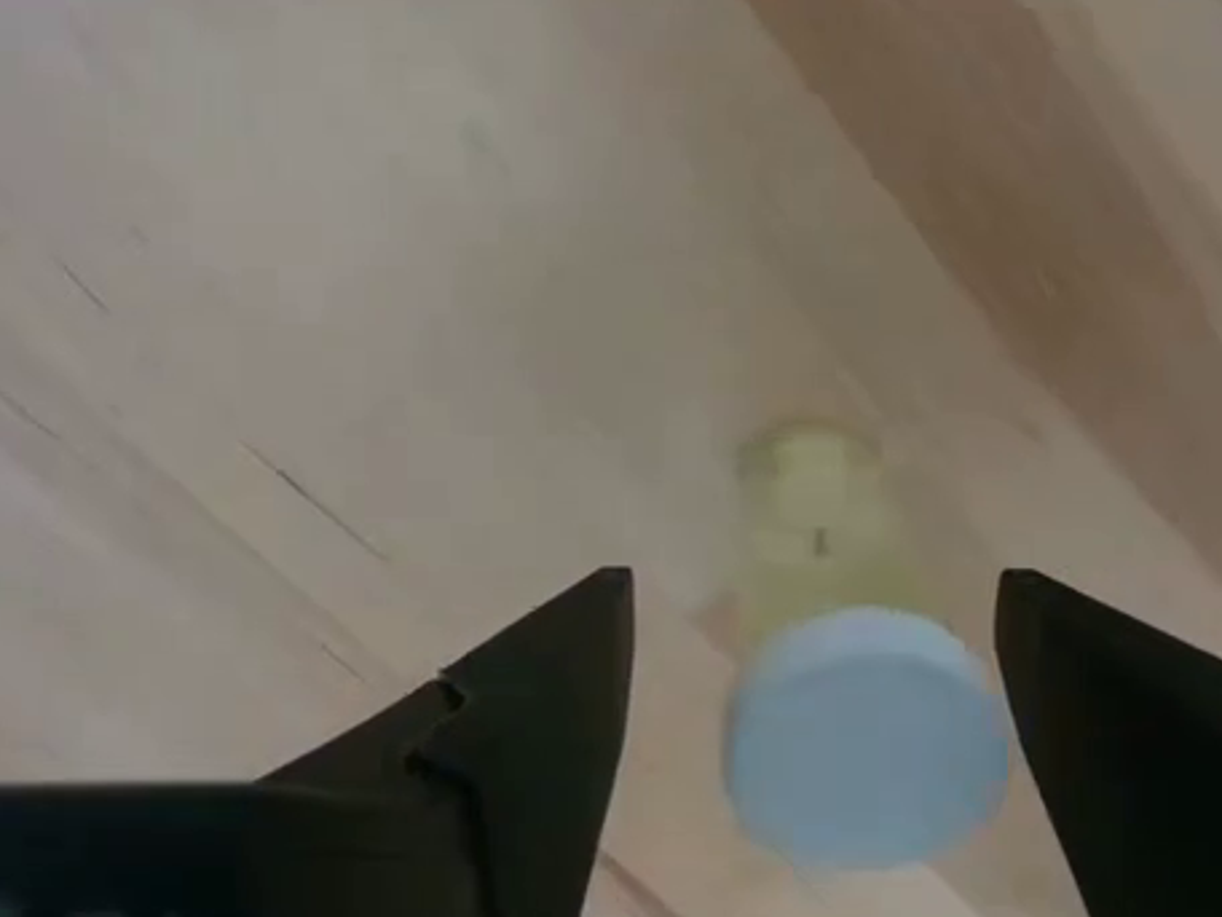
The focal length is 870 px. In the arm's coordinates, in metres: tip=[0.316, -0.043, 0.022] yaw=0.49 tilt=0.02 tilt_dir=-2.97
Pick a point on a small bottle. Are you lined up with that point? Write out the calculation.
Small bottle: pixel (866, 727)
Where the gripper would land: (828, 599)
Offset right in the picture ≈ 0.001 m
Offset up in the picture ≈ 0.006 m (measured in the arm's xy plane; from this camera angle, the point appears below the landing spot)
Picture right, in the arm's axes = (cos(yaw), sin(yaw)) = (cos(0.49), sin(0.49)) = (0.882, 0.471)
Picture up, in the arm's axes = (-sin(yaw), cos(yaw)) = (-0.471, 0.882)
Move = offset right × picture right + offset up × picture up = 0.001 × (0.882, 0.471) + 0.006 × (-0.471, 0.882) = (-0.002, 0.006) m
New position = tip + move = (0.316, -0.043) + (-0.002, 0.006) = (0.314, -0.037) m
Distance to move = √((-0.002)² + 0.006²) = 0.006 m
Lined up (within 0.02 m)? 0.006 < 0.02, so yes
